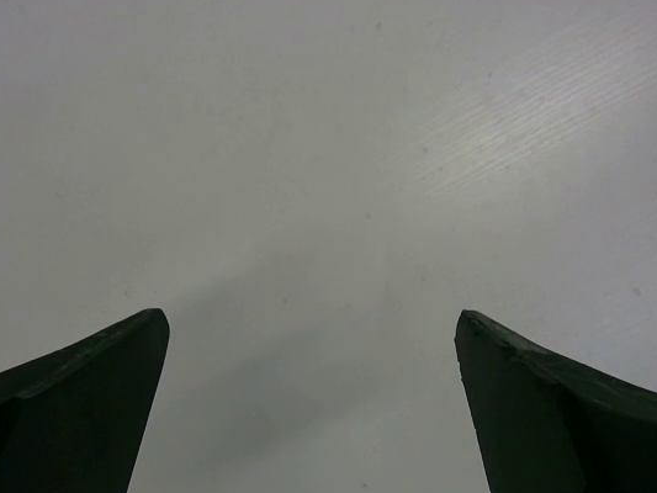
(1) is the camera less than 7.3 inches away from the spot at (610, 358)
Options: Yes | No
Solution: No
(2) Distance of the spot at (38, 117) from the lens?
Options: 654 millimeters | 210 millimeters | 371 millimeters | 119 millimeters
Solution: 371 millimeters
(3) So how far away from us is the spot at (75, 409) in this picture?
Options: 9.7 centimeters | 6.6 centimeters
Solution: 9.7 centimeters
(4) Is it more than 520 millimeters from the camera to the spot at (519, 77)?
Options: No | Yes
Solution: No
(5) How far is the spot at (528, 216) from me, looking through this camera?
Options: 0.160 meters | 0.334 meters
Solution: 0.334 meters
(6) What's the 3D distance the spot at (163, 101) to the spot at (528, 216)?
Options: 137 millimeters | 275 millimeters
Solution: 275 millimeters
